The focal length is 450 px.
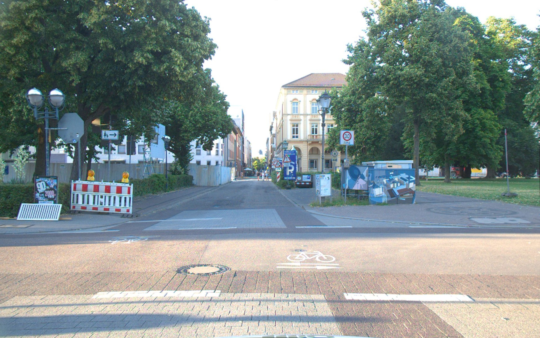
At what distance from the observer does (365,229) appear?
10.8 metres

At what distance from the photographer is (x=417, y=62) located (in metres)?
28.5

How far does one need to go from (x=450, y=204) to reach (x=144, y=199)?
1452 cm

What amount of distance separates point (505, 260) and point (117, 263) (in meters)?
6.05

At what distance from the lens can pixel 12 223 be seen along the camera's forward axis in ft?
42.0

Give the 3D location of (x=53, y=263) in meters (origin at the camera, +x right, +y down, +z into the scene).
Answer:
(-3.46, 1.44, 7.08)

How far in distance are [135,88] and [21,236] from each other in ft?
27.5

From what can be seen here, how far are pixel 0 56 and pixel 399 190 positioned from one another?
15384 mm

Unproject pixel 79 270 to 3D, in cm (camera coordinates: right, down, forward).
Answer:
(-280, 143, 654)

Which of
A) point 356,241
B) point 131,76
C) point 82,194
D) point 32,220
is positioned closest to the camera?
point 356,241

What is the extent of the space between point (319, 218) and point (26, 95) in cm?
1093

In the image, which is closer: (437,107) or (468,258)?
(468,258)

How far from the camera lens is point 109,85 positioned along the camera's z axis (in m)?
17.4

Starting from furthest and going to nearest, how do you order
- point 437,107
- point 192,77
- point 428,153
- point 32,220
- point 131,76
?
point 428,153 > point 437,107 > point 192,77 > point 131,76 > point 32,220

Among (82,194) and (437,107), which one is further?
(437,107)

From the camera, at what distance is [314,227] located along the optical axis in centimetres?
1121

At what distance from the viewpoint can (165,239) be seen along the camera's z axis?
9232 mm

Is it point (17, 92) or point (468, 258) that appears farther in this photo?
point (17, 92)

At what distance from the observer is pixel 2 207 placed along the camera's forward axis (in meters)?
13.8

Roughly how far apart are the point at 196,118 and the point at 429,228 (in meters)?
30.8

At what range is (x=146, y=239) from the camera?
30.3 ft

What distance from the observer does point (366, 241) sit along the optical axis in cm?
874

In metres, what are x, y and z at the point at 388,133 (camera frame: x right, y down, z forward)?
(14.39, -3.92, 57.36)
